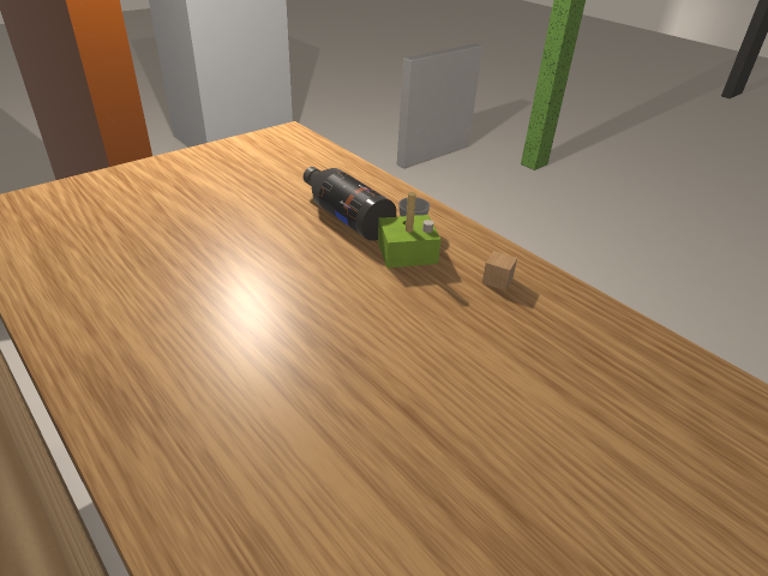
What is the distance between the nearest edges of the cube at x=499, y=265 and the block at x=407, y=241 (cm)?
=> 7.1 cm
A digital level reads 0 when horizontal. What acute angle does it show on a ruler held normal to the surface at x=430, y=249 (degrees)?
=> 0°
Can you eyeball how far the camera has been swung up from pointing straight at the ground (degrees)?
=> 53°
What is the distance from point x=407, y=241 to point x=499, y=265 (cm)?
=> 13.0 cm
